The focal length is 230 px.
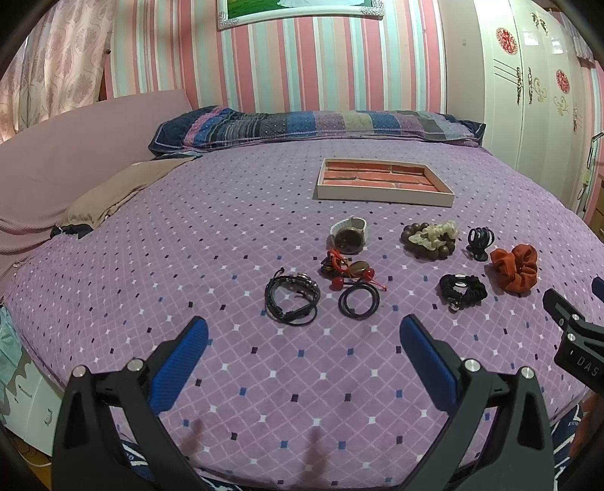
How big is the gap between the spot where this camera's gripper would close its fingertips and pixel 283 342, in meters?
0.13

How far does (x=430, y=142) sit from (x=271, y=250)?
49.60 inches

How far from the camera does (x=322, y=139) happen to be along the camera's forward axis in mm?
1176

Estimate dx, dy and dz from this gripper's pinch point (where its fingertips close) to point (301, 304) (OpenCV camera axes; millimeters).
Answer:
(-1, 34, 142)

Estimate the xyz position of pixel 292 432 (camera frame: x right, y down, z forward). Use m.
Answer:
(-0.009, 0.167, 0.161)

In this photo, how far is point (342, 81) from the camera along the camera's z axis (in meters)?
1.49

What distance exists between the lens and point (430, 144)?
3.473ft

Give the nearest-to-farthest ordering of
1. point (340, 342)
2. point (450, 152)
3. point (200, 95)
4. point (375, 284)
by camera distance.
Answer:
point (340, 342)
point (375, 284)
point (450, 152)
point (200, 95)

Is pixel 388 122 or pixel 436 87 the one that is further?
pixel 436 87

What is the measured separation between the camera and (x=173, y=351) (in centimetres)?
7.7

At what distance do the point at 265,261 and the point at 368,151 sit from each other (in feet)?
2.62

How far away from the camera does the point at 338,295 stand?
0.28m

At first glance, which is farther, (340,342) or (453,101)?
(453,101)

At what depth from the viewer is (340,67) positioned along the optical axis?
142.4 cm

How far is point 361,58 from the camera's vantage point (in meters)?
1.35

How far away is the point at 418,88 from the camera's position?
55.98 inches

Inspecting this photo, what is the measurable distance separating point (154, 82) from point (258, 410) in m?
2.16

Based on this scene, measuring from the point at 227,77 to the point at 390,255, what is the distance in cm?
203.3

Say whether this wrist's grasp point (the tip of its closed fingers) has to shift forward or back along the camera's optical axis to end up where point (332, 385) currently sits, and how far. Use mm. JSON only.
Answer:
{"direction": "forward", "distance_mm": 64}

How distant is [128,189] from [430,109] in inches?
85.77

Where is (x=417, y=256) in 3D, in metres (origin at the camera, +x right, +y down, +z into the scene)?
(0.176, 0.013, 0.326)

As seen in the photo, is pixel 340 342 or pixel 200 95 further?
pixel 200 95

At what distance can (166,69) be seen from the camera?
1.32 m

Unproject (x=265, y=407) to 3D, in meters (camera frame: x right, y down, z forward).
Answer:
(-0.035, 0.153, 0.182)

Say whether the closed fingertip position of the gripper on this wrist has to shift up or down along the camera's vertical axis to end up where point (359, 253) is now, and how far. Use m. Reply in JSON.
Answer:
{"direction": "up", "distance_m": 0.026}

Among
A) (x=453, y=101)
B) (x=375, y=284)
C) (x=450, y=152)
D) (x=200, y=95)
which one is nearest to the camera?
(x=375, y=284)

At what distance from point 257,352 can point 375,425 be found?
0.14 metres
